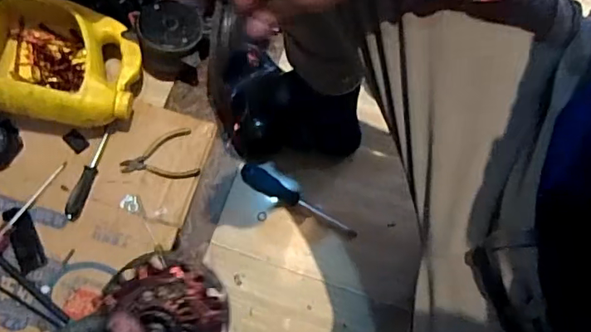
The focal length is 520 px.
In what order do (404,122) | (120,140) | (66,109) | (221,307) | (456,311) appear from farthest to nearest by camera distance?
(120,140)
(66,109)
(404,122)
(456,311)
(221,307)

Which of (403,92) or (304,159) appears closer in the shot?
(403,92)

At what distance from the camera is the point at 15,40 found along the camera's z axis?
0.845m

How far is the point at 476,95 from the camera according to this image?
1.437ft

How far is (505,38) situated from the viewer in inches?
16.93

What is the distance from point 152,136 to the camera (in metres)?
0.819

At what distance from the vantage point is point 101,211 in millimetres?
785

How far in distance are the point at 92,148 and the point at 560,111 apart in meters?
0.663

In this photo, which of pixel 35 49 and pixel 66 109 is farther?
pixel 35 49

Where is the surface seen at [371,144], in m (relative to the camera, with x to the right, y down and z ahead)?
(0.123, -0.034, 0.838)

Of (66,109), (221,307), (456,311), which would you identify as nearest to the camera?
(221,307)

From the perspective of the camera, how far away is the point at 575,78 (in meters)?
0.417

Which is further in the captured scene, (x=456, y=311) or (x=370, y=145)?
(x=370, y=145)

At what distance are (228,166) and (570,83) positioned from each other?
0.535 metres

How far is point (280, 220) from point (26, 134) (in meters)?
0.417

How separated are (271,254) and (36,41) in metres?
0.512

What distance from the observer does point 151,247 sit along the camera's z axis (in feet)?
2.508

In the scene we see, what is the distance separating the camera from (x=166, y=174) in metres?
0.804

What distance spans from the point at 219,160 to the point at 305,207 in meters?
0.157

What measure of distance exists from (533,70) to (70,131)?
677 mm

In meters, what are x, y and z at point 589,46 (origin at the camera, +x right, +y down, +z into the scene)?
(0.244, -0.100, 0.430)

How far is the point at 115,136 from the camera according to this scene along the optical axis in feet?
2.688

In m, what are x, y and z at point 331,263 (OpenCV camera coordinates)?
(0.055, 0.147, 0.783)
